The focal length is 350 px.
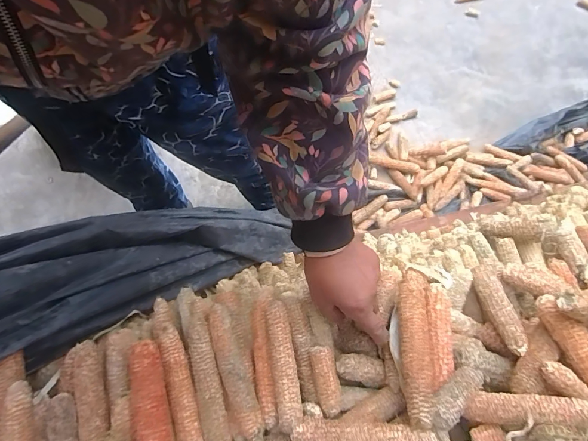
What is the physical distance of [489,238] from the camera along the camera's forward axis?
57.0cm

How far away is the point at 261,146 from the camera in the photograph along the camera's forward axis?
1.121 feet

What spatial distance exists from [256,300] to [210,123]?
0.34 metres

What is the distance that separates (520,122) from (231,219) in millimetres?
1352

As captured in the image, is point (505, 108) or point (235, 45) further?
point (505, 108)

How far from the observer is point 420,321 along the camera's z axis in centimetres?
41.6

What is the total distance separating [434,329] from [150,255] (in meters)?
0.40

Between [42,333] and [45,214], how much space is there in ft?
2.91

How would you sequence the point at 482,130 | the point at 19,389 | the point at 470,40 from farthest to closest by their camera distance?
1. the point at 470,40
2. the point at 482,130
3. the point at 19,389

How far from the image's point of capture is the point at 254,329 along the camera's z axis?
0.45m

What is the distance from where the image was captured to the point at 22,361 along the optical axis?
1.172 ft

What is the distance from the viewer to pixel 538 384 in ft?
1.25

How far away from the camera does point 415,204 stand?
1190mm

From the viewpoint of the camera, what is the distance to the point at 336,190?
34.1 cm

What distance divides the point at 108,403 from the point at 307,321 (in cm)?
23.6

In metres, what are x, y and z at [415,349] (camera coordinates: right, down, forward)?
(0.131, 0.140, 0.395)

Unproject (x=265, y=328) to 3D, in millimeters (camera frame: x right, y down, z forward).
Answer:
(-36, 132, 438)

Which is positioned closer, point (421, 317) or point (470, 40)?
point (421, 317)

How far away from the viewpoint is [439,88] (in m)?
1.47

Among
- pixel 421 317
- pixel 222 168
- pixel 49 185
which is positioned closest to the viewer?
pixel 421 317

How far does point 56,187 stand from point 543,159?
65.72 inches

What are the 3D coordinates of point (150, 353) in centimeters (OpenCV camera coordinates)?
(-14.9, 13.7, 36.5)

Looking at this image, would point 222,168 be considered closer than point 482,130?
Yes
